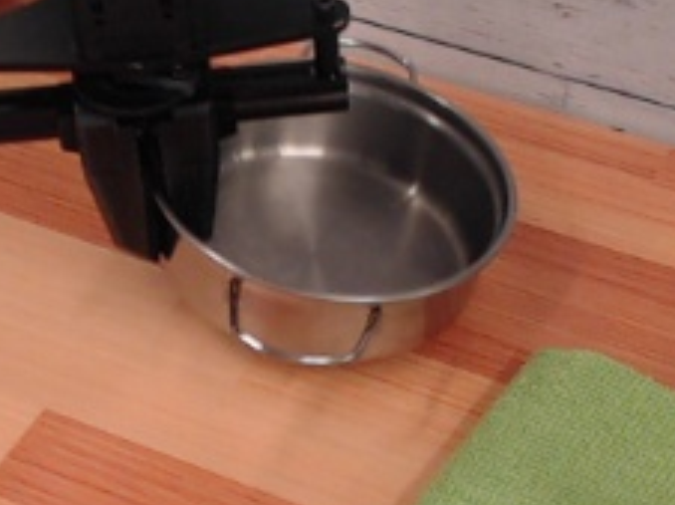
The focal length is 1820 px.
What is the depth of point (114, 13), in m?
0.428
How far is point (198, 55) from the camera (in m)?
0.440
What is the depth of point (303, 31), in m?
0.442
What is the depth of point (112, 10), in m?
0.427
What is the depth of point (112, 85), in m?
0.459
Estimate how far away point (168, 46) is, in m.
0.437
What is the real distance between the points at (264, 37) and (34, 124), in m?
0.064
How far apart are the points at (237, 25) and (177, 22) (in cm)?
1.8
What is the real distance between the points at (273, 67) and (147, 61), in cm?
3.8
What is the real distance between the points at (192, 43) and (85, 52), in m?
0.026
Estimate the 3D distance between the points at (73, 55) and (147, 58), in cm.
1.8
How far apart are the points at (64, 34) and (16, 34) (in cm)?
1.2
